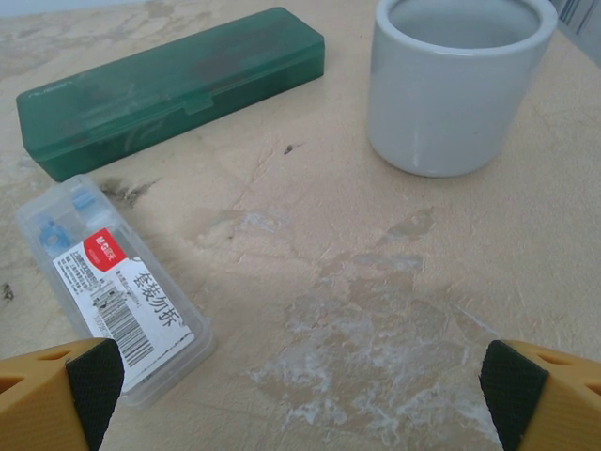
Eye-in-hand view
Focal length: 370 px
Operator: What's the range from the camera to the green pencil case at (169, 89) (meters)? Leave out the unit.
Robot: 0.231
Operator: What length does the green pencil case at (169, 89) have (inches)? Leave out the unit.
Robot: 7.8
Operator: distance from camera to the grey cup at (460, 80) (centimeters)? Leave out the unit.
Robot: 15.5
